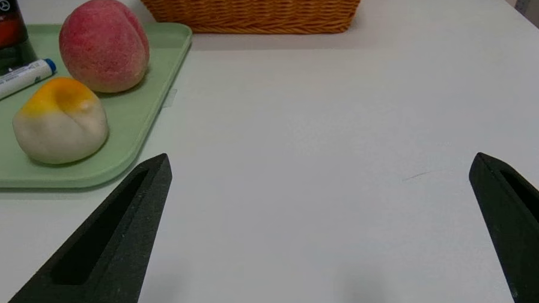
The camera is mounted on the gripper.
- Looking at the peach at 102,38, how wide is it? Tell me briefly.
- The peach at 102,38 is approximately 2.8 inches in width.
- How far into the scene is the peach at 102,38, counting from the camera? Tell me briefly.
- The depth of the peach at 102,38 is 12.2 inches.
